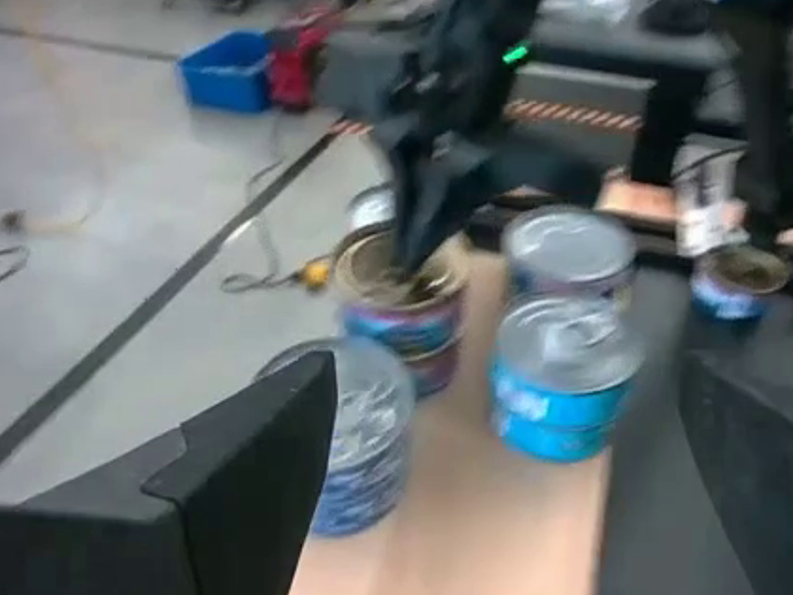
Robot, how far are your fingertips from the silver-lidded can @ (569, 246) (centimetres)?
32.5cm
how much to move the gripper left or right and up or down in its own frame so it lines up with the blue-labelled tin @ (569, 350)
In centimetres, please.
right: 5.5cm / down: 10.8cm
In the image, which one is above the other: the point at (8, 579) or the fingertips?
the fingertips
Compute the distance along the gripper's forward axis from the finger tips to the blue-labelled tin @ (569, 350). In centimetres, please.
21.8cm
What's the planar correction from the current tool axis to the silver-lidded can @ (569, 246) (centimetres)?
right: 6.8cm / down: 7.5cm
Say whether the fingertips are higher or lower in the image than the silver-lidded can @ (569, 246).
lower
